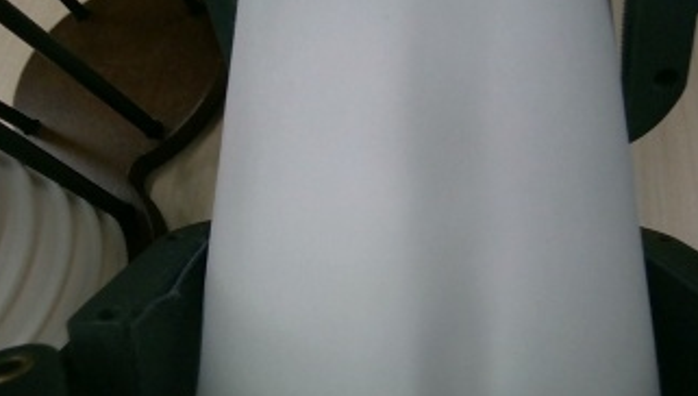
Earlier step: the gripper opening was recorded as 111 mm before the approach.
Prompt: Between the spot at (x=159, y=44) and the cup @ (x=425, y=216), how far is it in inches?
Response: 8.1 inches

Prompt: How far away from the viewer does the cup @ (x=425, y=216) sit in inches?
Response: 2.0 inches

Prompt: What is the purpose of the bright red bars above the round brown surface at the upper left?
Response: The bars above the round brown surface are black rather than bright red, and their purpose is not certain from the photo.

Prompt: Determine whether the spot at (x=81, y=323) is located at a distance greater than 1.1 inches from the camera.
Response: yes

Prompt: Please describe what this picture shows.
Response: A large, smooth, whitish object fills the centre between dark green gripper parts, with a dark rod structure, a round brown surface and a pale ribbed object at the left.

Prompt: what depth is the spot at (x=1, y=342) at
Report lengths in inches.
Response: 5.2 inches

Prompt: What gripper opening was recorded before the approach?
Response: 111 mm

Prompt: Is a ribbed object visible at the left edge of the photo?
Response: Yes, it is visible.

